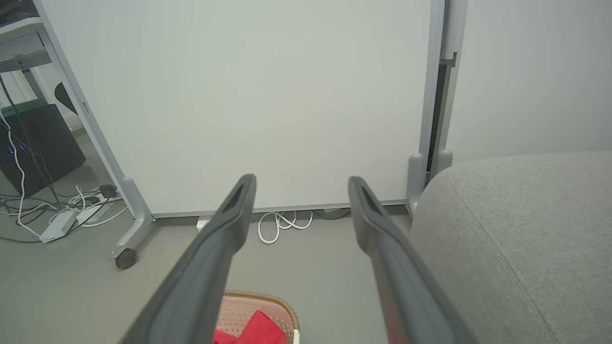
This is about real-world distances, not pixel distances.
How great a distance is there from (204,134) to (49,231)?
0.911m

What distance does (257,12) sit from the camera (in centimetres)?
53.3

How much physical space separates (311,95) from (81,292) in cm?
90.8

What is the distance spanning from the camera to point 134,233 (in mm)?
797

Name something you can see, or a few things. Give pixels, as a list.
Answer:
- dark box [33, 143]

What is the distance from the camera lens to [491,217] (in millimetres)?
291

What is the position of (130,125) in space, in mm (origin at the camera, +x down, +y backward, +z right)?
(-136, -699, -527)

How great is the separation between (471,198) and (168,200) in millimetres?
885

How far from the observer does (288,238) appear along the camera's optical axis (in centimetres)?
78.3

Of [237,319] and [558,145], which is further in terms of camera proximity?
[558,145]

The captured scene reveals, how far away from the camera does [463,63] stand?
0.555 m

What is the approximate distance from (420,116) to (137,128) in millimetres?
820

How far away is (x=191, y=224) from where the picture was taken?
916mm

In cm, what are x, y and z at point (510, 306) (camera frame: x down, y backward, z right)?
(13.2, -21.5, 19.9)

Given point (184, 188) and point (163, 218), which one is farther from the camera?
point (163, 218)

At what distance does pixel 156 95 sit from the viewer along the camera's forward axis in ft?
2.125

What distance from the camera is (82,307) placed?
636 mm

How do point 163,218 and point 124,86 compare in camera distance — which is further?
point 163,218
